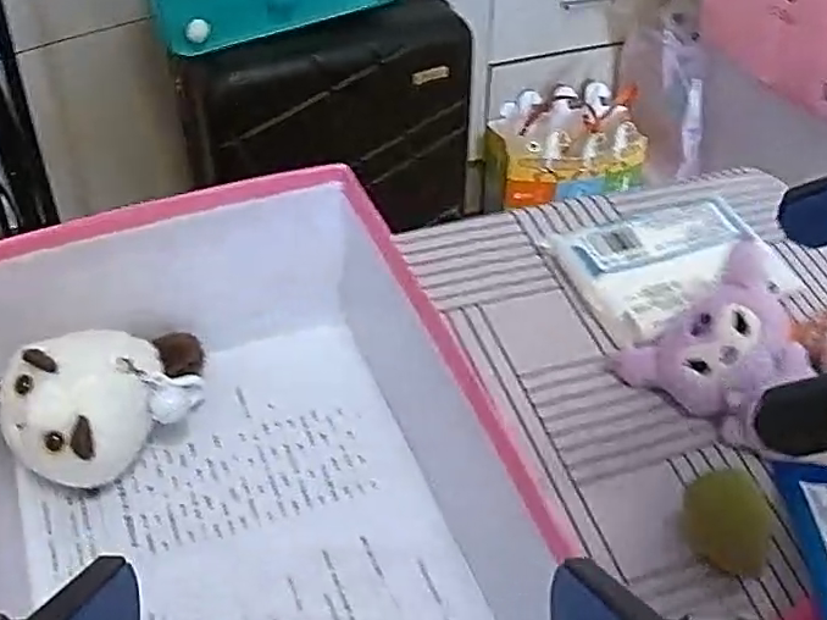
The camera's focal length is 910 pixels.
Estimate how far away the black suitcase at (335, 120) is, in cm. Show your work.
Physical size ≈ 35.8 cm
Edges: (186, 148), (470, 95)
Apparent size = sqrt((470 - 186)^2 + (148 - 95)^2) = 289 px
Distance from the camera = focal length * physical size / apparent size = 910 * 35.8 / 289 = 112.7 cm
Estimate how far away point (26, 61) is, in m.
1.085
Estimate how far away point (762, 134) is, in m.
1.230
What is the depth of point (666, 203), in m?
0.590
